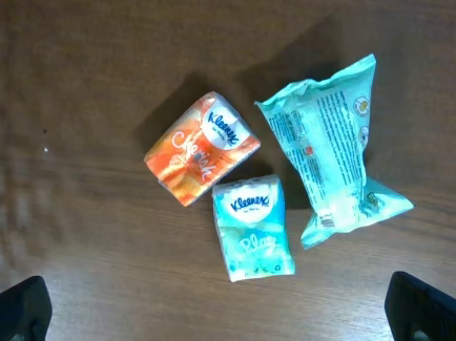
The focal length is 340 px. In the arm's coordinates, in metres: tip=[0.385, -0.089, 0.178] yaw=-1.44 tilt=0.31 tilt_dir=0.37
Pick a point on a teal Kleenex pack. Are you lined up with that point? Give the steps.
Teal Kleenex pack: at (248, 199)
Spot straight below the gripper: (236, 184)
Offset right in the image ≈ 0.010 m
Offset up in the image ≈ -0.010 m
Image right, in the arm's axes = (cos(yaw), sin(yaw)) = (cos(-1.44), sin(-1.44)) = (0.130, -0.991)
Image up, in the arm's axes = (-sin(yaw), cos(yaw)) = (0.991, 0.130)
Move = offset right · image right + offset up · image up = 0.010 · (0.130, -0.991) + (-0.010) · (0.991, 0.130) = (-0.009, -0.011) m
Goal = tip + move = (0.385, -0.089) + (-0.009, -0.011) = (0.376, -0.100) m
Length of the move = √((-0.009)² + (-0.011)²) = 0.014 m
Lined up (within 0.02 m)? 0.014 < 0.02, so yes
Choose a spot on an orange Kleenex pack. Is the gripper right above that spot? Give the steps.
Orange Kleenex pack: at (209, 141)
Spot straight below the gripper: (236, 184)
Offset right in the image ≈ -0.020 m
Offset up in the image ≈ 0.032 m
Image right, in the arm's axes = (cos(yaw), sin(yaw)) = (cos(-1.44), sin(-1.44)) = (0.130, -0.991)
Image up, in the arm's axes = (-sin(yaw), cos(yaw)) = (0.991, 0.130)
Move = offset right · image right + offset up · image up = -0.020 · (0.130, -0.991) + 0.032 · (0.991, 0.130) = (0.029, 0.024) m
Goal = tip + move = (0.385, -0.089) + (0.029, 0.024) = (0.414, -0.065) m
Length of the move = √(0.029² + 0.024²) = 0.038 m
Lined up (within 0.02 m)? 0.038 ≥ 0.02, so no
